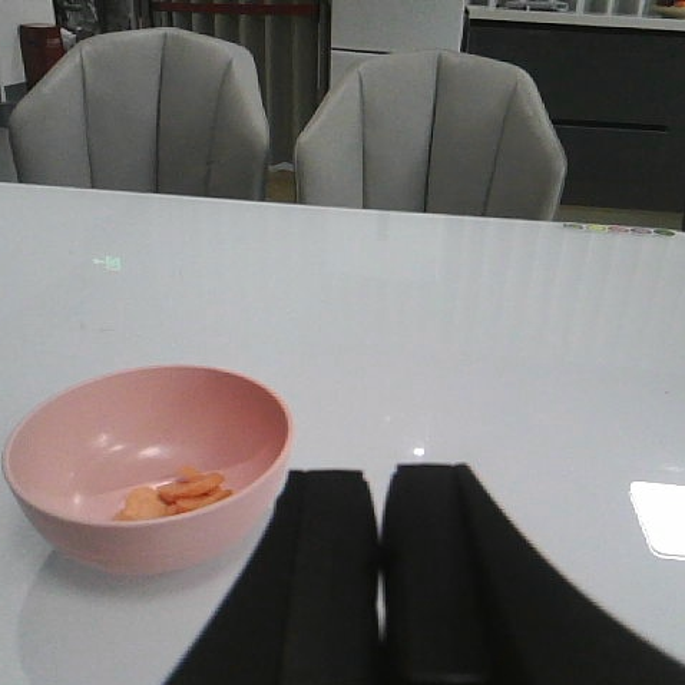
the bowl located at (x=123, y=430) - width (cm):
12.1
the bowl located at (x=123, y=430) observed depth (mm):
372
